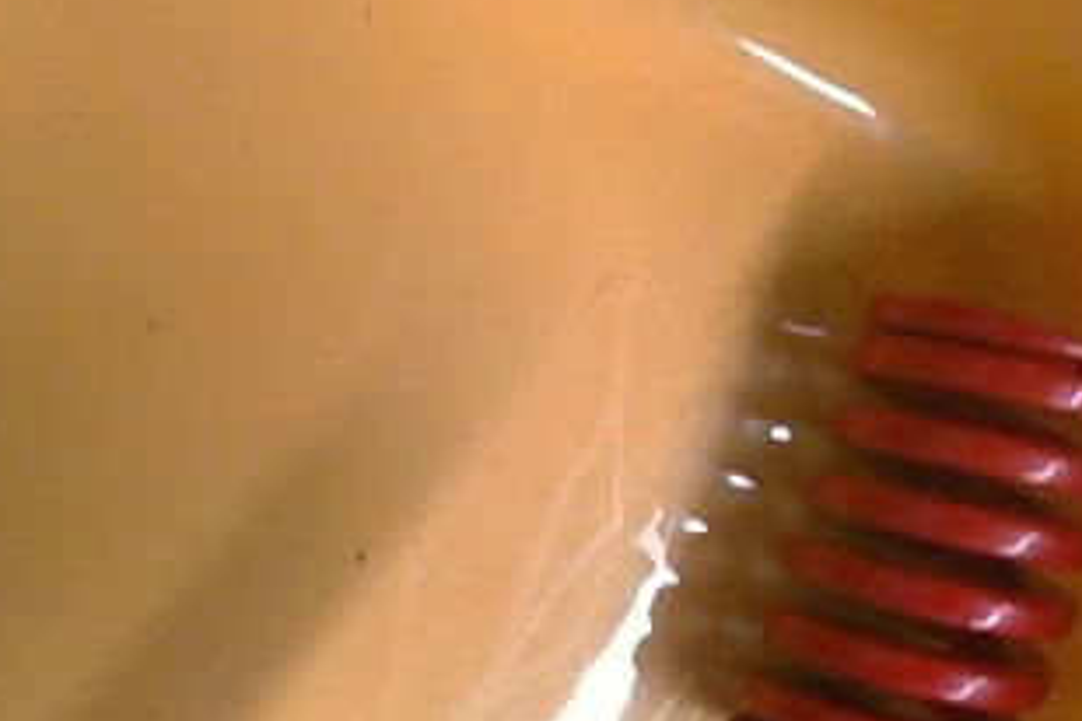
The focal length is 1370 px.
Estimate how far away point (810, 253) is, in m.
0.152
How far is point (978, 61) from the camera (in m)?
0.138
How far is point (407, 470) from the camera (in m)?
0.145
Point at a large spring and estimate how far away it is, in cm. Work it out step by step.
Position in the image: (901, 677)
Edges: (813, 527), (1072, 615)
Size in the image = sqrt((1072 - 813)^2 + (615 - 527)^2) = 274 px
True size ≈ 2.8 cm
Depth = focal length * true size / size in the image = 1370 * 2.8 / 274 = 14.0 cm
